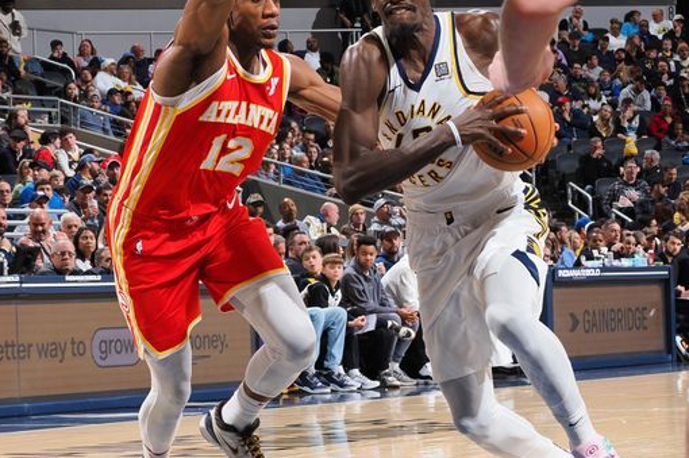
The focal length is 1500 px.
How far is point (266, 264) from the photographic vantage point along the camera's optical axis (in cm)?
618

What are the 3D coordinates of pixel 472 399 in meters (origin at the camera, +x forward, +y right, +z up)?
(5.64, 0.48, -0.64)

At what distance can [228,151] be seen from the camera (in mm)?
6128

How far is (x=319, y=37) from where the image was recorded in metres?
28.3

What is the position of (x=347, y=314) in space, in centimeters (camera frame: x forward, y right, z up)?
(1350, 3, -76)

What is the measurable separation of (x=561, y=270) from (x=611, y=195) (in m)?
6.28

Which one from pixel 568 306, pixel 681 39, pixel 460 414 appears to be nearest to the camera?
pixel 460 414

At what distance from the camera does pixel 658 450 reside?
319 inches

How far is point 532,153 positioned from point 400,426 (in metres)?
5.09

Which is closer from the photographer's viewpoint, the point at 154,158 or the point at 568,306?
the point at 154,158

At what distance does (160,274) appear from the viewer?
6.06m

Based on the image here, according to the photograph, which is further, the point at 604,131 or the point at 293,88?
the point at 604,131

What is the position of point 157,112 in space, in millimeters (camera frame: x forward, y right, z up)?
(6035, -752, 467)

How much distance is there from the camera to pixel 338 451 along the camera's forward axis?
28.2 ft

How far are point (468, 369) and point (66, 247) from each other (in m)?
7.43

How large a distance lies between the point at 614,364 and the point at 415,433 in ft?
23.1

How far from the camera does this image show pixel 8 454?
922 cm

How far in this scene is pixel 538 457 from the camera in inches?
224

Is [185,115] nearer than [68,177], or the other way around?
[185,115]

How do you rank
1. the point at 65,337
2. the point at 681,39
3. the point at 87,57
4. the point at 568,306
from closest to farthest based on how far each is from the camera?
the point at 65,337
the point at 568,306
the point at 87,57
the point at 681,39

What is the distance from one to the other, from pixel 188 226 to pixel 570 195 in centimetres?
1701

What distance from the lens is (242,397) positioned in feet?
20.6

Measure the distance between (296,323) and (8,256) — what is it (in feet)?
24.8
